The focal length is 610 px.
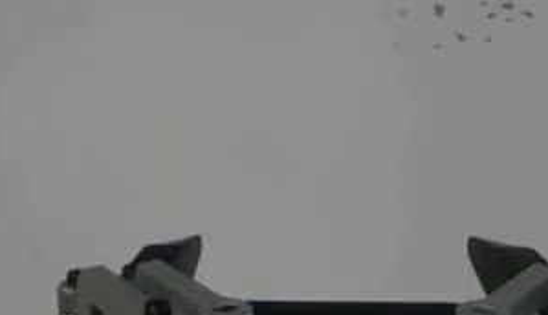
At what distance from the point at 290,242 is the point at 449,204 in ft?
0.309

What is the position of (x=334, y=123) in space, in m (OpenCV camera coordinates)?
(0.041, -0.023, 0.406)

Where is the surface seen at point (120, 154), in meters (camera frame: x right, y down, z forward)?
(-0.103, -0.003, 0.412)

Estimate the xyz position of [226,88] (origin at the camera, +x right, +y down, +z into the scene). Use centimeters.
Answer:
(-3.5, -5.1, 44.6)

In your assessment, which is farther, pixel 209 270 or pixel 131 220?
pixel 131 220

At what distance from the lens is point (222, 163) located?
0.393 m

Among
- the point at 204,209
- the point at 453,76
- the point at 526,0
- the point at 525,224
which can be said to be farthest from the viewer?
the point at 526,0

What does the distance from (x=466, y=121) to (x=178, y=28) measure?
0.257 m

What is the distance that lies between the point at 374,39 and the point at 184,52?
154 millimetres

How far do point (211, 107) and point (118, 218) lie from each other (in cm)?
10.8

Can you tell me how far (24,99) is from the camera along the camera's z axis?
0.470m

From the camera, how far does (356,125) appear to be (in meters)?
0.401

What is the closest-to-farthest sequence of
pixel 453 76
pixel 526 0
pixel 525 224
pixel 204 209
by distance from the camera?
pixel 525 224 < pixel 204 209 < pixel 453 76 < pixel 526 0

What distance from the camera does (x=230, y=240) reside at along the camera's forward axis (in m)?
0.350

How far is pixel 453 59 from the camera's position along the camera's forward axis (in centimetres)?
43.7

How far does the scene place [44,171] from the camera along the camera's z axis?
0.412m

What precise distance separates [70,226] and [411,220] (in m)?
0.203

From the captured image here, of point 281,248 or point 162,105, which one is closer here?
point 281,248

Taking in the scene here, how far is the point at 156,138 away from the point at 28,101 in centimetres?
12.1

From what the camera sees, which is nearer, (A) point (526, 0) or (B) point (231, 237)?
(B) point (231, 237)

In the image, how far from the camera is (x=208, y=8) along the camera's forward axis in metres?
0.530

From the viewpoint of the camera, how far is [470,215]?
339mm

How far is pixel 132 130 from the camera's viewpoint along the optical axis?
0.428 metres
